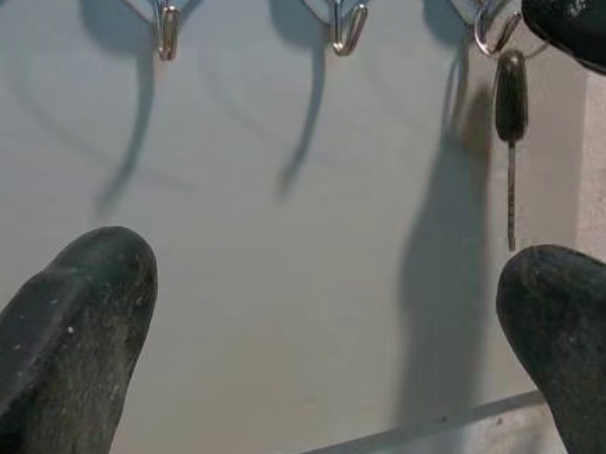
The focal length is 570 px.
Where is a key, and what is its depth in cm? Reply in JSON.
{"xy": [511, 90], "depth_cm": 22.5}
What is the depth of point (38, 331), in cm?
6.5
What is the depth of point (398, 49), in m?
0.211
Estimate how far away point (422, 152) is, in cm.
22.4
